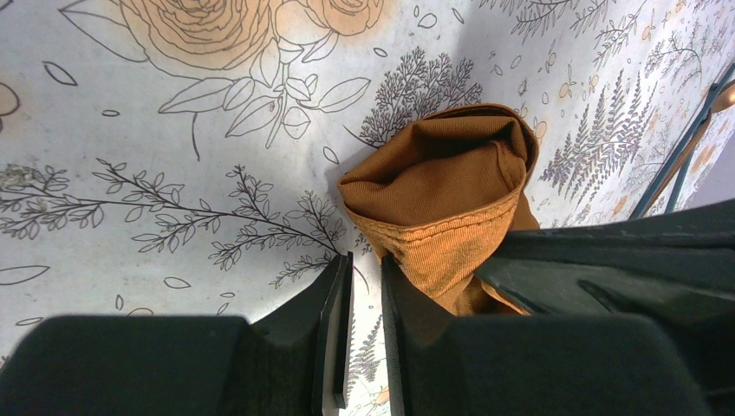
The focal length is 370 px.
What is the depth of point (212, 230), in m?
0.112
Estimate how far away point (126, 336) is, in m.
0.033
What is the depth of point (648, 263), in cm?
10.9
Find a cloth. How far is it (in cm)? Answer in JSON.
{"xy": [432, 194], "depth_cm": 12.7}
